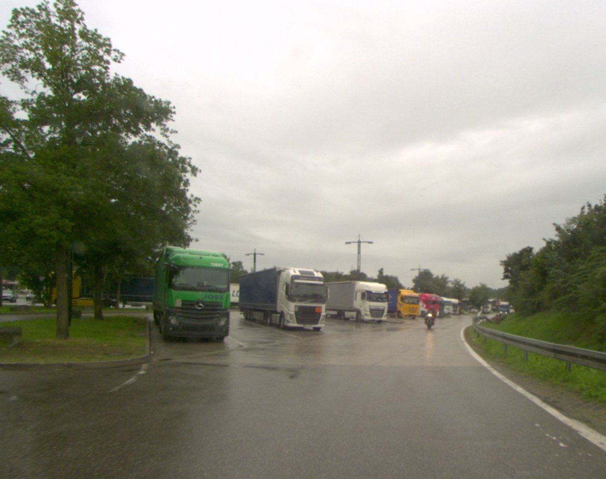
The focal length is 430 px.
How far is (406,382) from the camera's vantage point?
8.71m

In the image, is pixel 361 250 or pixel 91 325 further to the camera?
pixel 361 250

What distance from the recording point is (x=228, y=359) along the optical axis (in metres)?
14.0

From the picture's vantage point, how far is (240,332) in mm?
24956

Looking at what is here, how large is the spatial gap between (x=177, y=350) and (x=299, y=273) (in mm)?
11895

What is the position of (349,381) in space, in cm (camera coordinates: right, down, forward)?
(104, 311, 910)

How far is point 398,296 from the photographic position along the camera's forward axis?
57.6 meters

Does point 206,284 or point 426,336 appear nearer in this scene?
point 206,284

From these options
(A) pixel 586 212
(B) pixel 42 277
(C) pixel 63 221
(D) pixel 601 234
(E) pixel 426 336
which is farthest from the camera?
(B) pixel 42 277

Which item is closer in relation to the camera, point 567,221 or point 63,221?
point 567,221

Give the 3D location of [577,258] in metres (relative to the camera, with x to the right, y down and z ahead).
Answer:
(10.97, 0.62, 15.63)

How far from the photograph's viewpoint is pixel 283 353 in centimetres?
1529

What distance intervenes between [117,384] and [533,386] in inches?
346

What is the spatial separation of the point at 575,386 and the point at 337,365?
252 inches

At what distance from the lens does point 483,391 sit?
756cm

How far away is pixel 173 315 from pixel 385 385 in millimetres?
11176

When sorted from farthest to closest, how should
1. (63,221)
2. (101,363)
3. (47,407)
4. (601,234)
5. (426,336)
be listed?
(426,336), (63,221), (601,234), (101,363), (47,407)

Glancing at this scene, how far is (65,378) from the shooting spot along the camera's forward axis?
10590 mm

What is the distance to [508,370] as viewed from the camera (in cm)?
987

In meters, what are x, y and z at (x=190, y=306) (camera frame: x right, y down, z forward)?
(-4.24, 2.75, 17.86)

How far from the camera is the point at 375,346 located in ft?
56.3

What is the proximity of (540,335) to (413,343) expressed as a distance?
6119mm

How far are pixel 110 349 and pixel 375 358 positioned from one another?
27.6 feet
